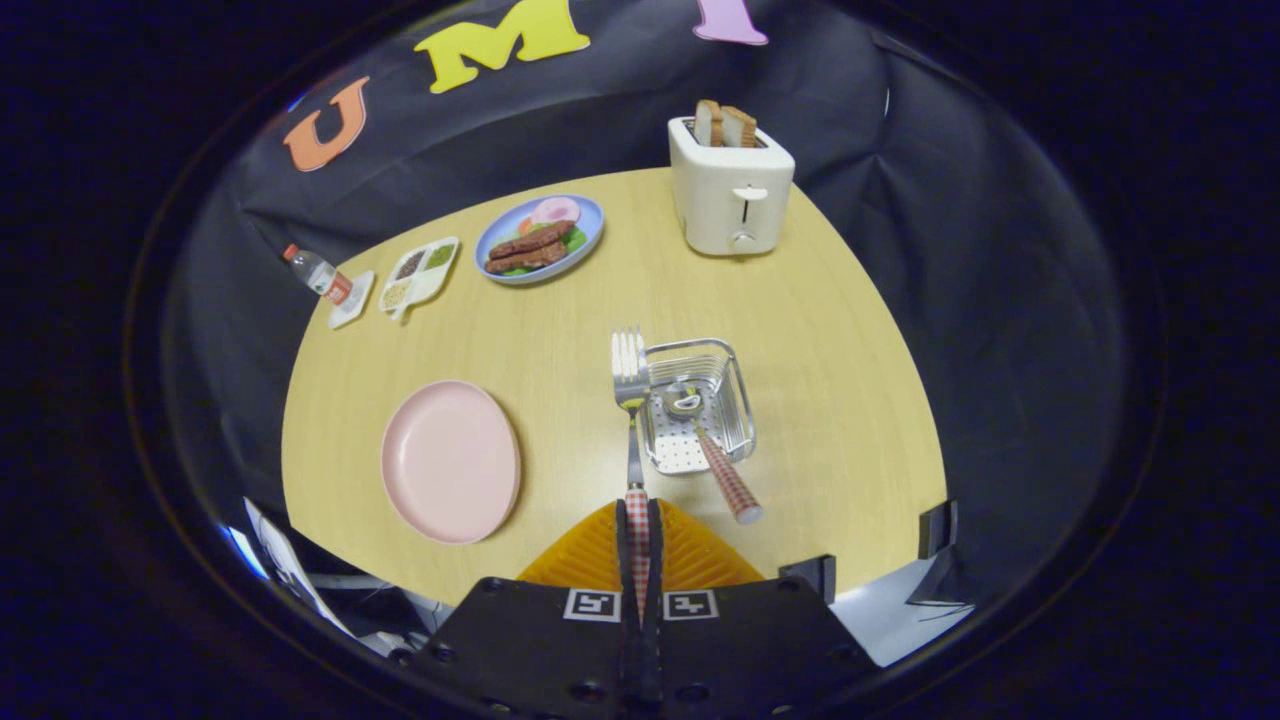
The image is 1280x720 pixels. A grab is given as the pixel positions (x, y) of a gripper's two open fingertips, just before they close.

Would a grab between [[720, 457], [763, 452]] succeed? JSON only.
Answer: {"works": false, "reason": "off_balance"}

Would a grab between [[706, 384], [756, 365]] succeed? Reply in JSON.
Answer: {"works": true}

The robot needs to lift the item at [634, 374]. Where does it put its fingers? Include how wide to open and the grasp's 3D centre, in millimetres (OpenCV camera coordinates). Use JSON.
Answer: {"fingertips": [[598, 364], [681, 380]], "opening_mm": 72, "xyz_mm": [-8, 5, 263]}

